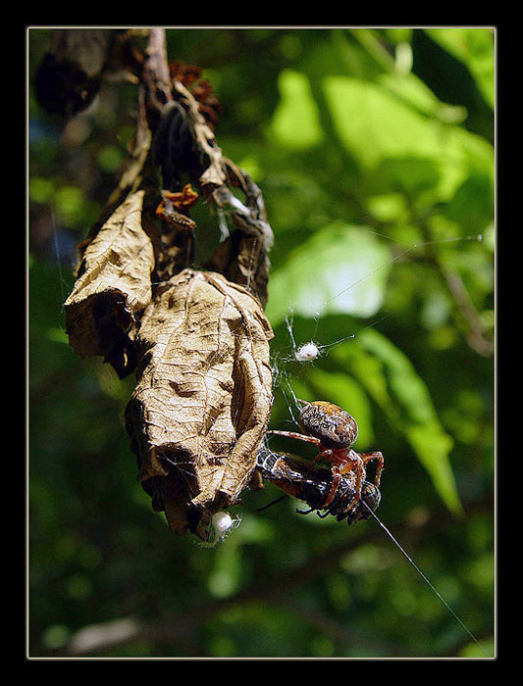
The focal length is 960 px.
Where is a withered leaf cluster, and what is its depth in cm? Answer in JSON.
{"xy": [183, 312], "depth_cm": 12.9}
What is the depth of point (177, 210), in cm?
14.5
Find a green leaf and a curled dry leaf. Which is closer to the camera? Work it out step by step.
Green leaf: pixel (404, 406), depth ~ 20.1 cm
Curled dry leaf: pixel (199, 397), depth ~ 12.0 cm
Compare the depths: 12.0 < 20.1
Closer: curled dry leaf
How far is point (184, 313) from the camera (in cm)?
12.8
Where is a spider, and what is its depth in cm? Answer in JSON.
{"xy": [335, 445], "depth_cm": 13.4}
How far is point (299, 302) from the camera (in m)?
0.188
